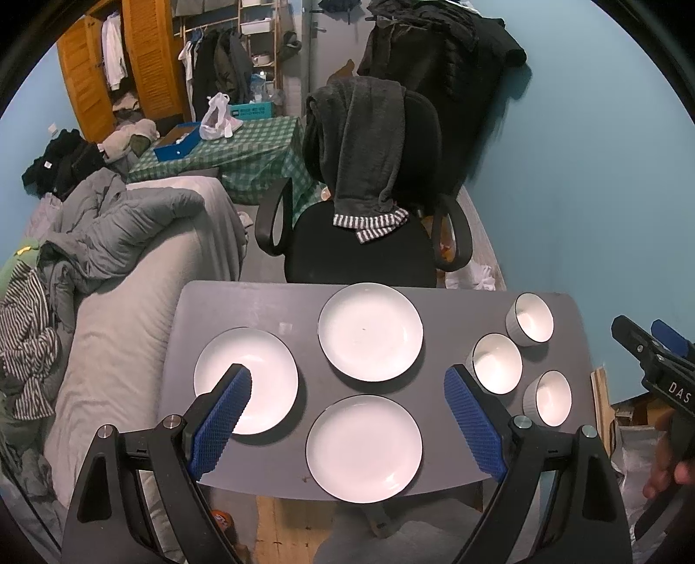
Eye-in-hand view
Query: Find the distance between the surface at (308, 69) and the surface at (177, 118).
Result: 1368 mm
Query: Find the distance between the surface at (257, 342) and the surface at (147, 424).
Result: 545 mm
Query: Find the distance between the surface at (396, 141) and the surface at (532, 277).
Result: 626 mm
